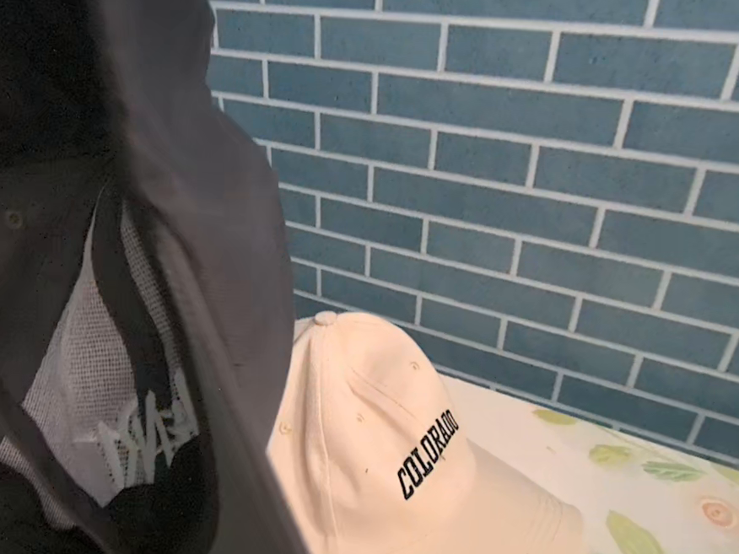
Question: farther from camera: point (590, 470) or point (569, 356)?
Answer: point (569, 356)

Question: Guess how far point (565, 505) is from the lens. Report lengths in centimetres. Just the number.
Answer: 41.0

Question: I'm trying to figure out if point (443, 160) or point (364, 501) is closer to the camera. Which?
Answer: point (364, 501)

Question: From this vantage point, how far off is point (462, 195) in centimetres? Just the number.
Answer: 55.2

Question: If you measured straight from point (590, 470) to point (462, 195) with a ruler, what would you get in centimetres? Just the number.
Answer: 25.4

